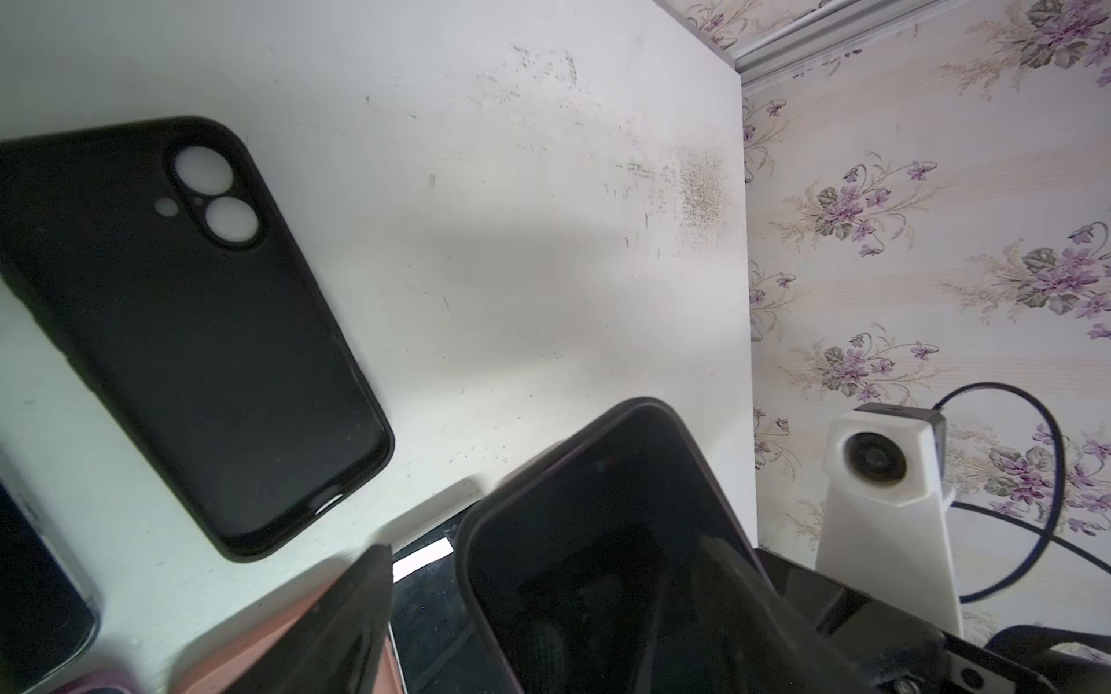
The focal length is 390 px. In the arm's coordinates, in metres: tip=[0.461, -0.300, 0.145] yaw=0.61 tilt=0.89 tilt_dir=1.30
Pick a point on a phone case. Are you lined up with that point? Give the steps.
Phone case: pixel (191, 324)
Where the gripper would land if lowered straight down: (364, 464)
Error right in the picture ~ -0.064 m
Error up in the picture ~ 0.059 m
Picture right, in the arm's axes = (cos(yaw), sin(yaw)) = (cos(0.61), sin(0.61)) = (0.820, 0.573)
Picture up, in the arm's axes = (-sin(yaw), cos(yaw)) = (-0.573, 0.820)
Move = error right * picture right + error up * picture up = -0.064 * (0.820, 0.573) + 0.059 * (-0.573, 0.820) = (-0.086, 0.012) m
Target = tip + move = (0.461, -0.300) + (-0.086, 0.012) = (0.375, -0.288) m
Length of the move = sqrt((-0.086)**2 + 0.012**2) = 0.087 m
Lined up (within 0.02 m)? 0.087 >= 0.02, so no
